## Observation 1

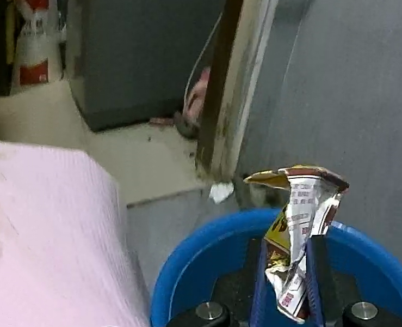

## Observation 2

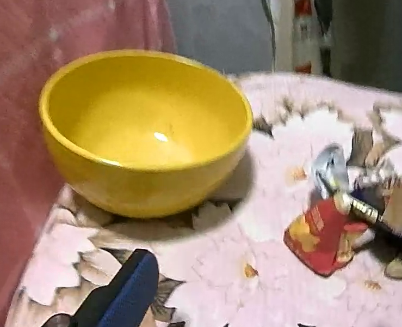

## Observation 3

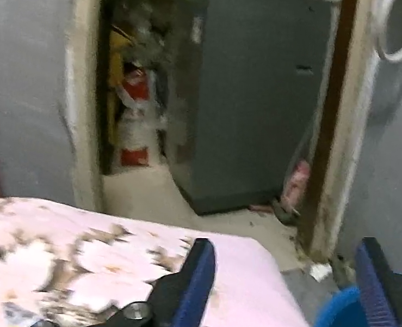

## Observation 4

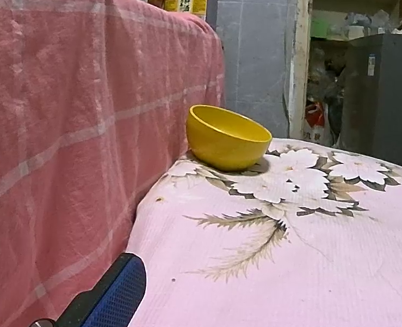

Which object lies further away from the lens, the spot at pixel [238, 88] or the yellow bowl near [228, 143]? spot at pixel [238, 88]
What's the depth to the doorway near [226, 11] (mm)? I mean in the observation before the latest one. 997
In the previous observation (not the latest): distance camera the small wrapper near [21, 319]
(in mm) 265
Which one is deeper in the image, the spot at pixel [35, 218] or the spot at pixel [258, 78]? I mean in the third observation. spot at pixel [258, 78]
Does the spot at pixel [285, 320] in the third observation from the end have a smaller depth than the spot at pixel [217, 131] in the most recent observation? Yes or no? Yes
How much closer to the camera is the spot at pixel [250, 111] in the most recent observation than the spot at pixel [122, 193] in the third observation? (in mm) 501
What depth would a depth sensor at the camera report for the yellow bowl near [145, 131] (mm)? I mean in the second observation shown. 268
